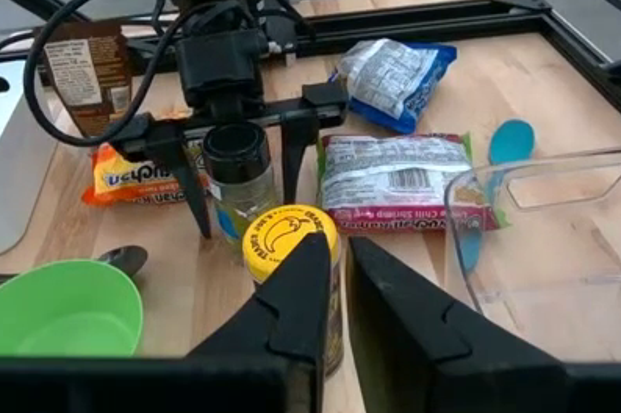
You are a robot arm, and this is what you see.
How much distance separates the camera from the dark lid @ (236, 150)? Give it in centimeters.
Roughly 32.6 centimeters from the viewpoint.
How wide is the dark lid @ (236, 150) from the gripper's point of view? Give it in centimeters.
Looks like 4.0 centimeters.
